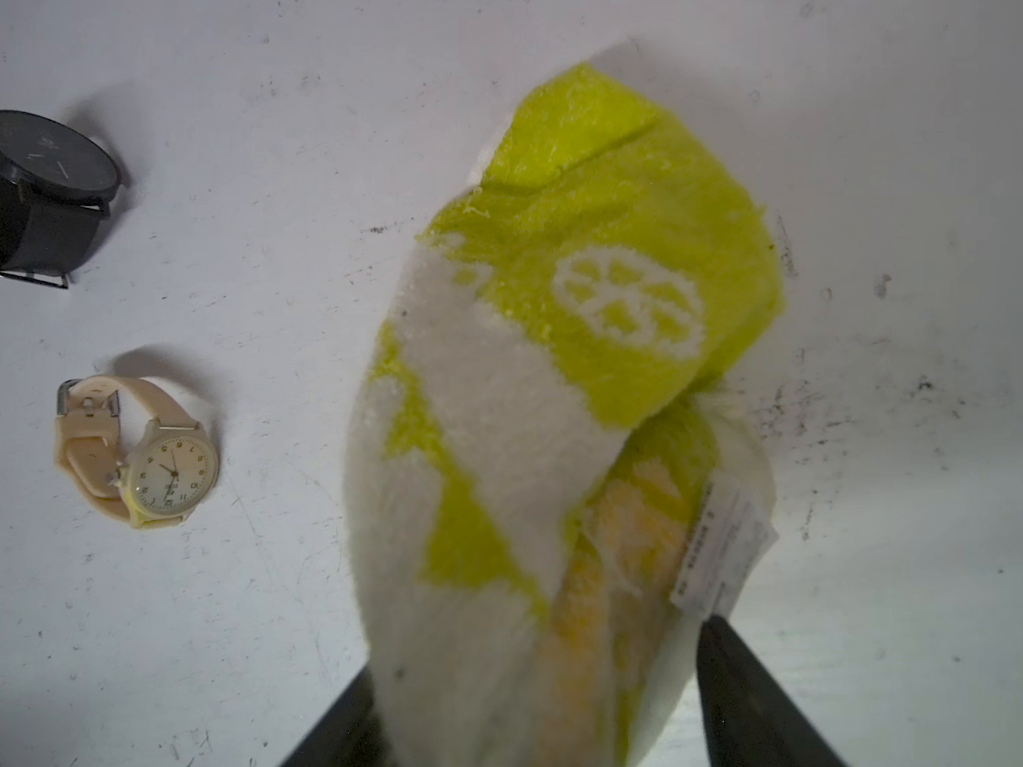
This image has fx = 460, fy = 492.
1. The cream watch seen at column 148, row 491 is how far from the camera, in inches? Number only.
6.7
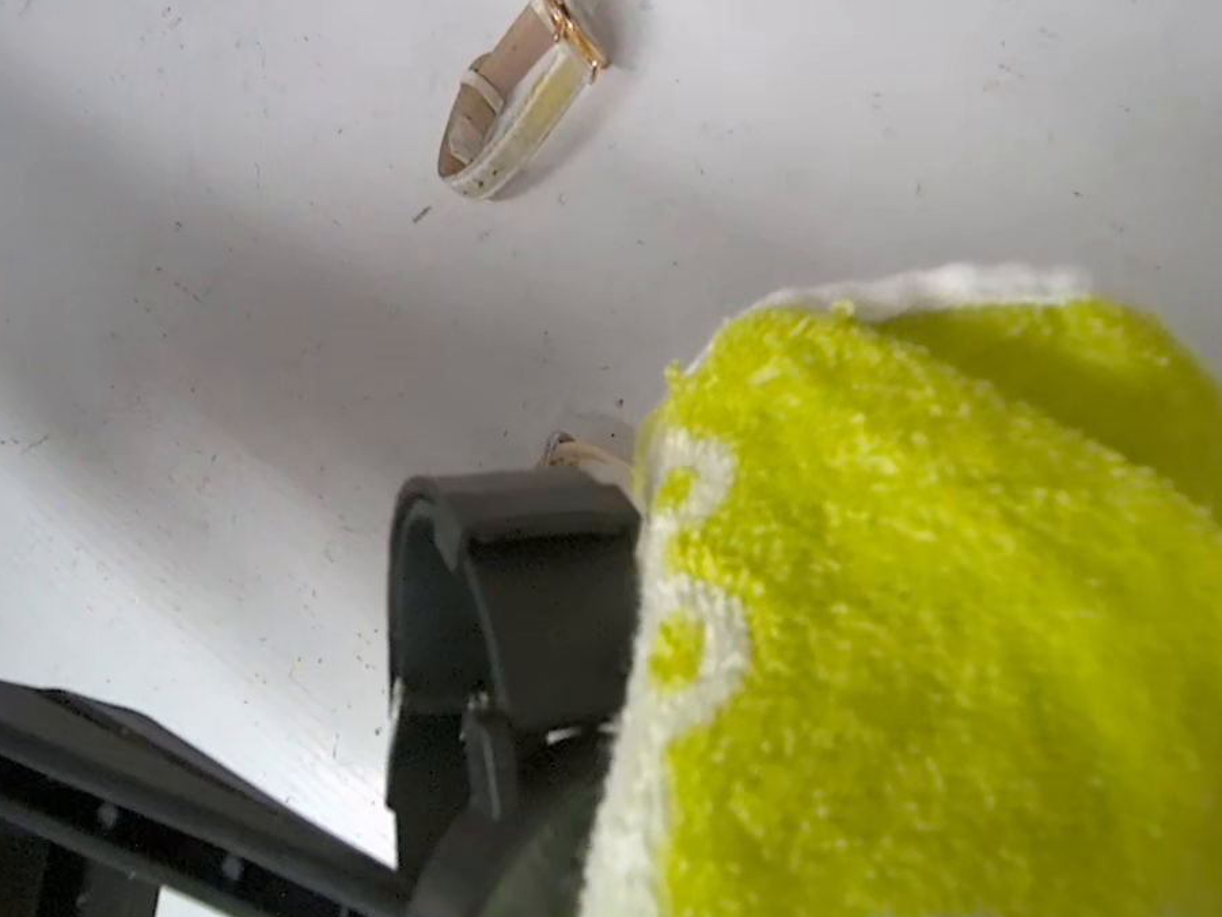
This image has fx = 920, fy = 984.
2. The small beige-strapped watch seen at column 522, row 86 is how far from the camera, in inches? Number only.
12.2
